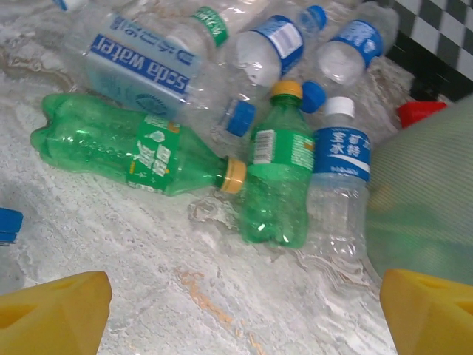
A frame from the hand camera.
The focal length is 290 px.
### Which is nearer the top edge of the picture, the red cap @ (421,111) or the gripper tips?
The red cap @ (421,111) is nearer the top of the picture than the gripper tips.

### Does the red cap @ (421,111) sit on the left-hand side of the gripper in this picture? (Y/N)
N

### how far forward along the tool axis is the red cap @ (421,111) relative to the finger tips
Roughly 0.302m ahead of the tips.

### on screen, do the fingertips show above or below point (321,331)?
In the photo, the fingertips are above point (321,331).

